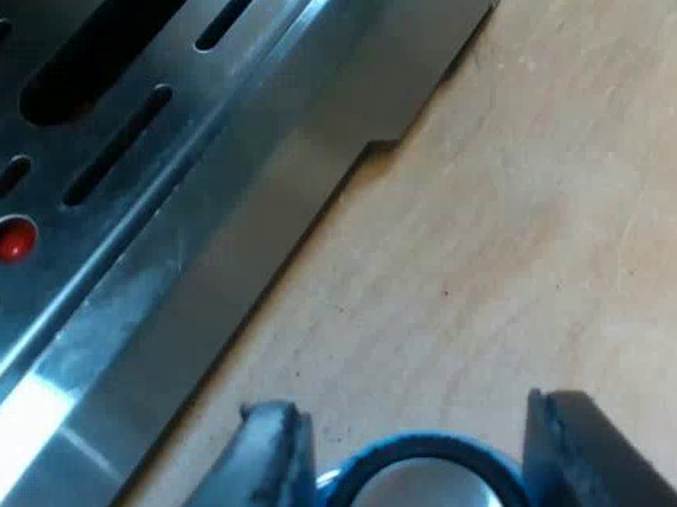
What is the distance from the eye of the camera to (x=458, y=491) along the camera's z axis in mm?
107

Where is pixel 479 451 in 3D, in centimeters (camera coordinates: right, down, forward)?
(1.6, 2.3, 10.9)

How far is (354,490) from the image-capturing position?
10.7cm

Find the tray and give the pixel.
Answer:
[12,237]

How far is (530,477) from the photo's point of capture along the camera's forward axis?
0.114m

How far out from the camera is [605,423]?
10.6cm

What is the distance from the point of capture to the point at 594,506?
89 millimetres

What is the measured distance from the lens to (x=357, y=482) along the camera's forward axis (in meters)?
0.108

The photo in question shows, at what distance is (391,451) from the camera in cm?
10.9

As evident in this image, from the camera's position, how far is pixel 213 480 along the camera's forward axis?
0.097 meters
